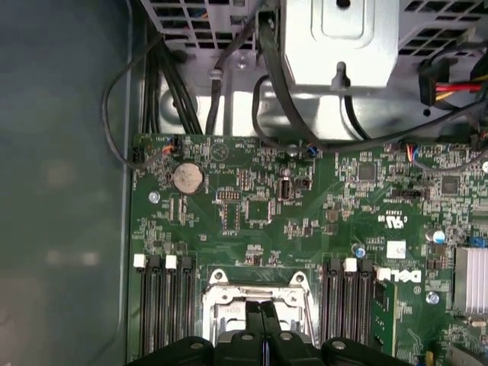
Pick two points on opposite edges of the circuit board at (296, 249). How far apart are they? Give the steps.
Physical size ≈ 22.5 cm
Edge pixels: (130, 246), (454, 252)
Size in pixels = sqrt((454 - 130)^2 + (252 - 246)^2) = 324 px
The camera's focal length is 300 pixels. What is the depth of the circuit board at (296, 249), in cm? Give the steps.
Depth = focal length * physical size / size in pixels = 300 * 22.5 / 324 = 20.8 cm
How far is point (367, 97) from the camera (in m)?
0.221
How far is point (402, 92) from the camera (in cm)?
22.1
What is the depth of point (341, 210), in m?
0.208
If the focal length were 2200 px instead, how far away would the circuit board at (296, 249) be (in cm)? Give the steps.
Depth = focal length * physical size / size in pixels = 2200 * 22.5 / 324 = 152.8 cm
